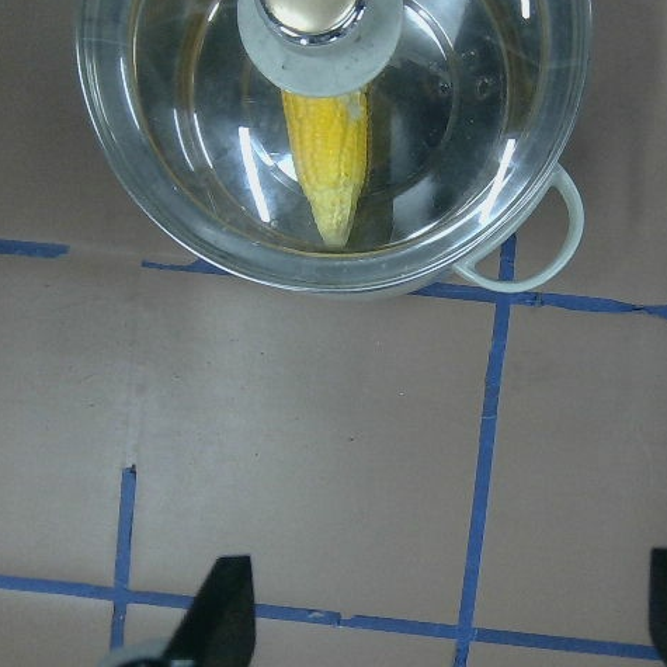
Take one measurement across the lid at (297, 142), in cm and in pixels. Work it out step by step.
Real span: about 21.7 cm
Edges: (101, 142), (565, 142)
Span in pixels = 565 - 101 = 464 px
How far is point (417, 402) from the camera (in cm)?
45.2
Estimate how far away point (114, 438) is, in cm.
46.0
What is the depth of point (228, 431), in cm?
45.7
